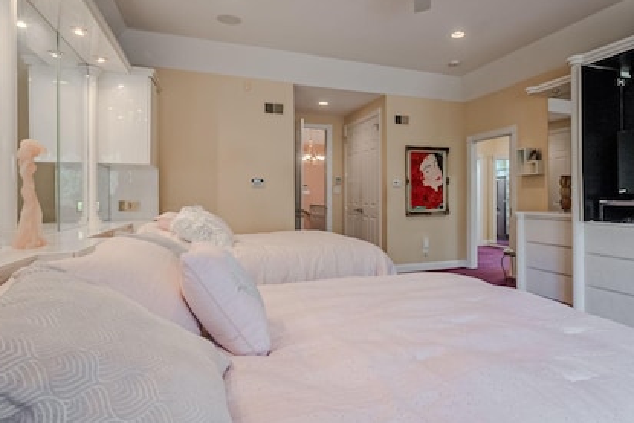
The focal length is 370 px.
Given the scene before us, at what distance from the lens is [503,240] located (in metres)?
7.63

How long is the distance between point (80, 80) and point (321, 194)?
5058mm

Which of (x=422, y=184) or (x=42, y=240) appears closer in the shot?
(x=42, y=240)

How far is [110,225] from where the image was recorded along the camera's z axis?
126 inches

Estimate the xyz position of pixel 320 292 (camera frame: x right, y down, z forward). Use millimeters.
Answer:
(32, 368, 1745)

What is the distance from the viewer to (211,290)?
1.17 meters

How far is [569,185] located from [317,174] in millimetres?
5327

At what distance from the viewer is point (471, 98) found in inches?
204

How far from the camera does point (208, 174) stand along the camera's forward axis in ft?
15.2

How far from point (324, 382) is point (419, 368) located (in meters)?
0.25

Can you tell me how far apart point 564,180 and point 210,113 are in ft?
13.3

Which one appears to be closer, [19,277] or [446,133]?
[19,277]

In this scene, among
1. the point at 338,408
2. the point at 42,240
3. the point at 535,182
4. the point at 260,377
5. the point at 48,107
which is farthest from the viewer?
the point at 535,182

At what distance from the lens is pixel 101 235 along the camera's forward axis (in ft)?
7.85

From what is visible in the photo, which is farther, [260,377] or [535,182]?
[535,182]

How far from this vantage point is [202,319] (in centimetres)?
120

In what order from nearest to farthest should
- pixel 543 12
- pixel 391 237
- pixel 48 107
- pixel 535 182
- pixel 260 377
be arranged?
pixel 260 377 → pixel 48 107 → pixel 543 12 → pixel 535 182 → pixel 391 237

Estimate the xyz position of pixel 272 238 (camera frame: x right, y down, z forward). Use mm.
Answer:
(-385, 251, 3668)

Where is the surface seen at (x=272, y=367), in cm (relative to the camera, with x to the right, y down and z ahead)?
(-11, 42, 105)

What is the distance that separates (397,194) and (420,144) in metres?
0.83

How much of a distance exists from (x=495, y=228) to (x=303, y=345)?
758 cm

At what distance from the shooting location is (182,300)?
1.27 metres

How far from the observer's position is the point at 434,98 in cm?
527
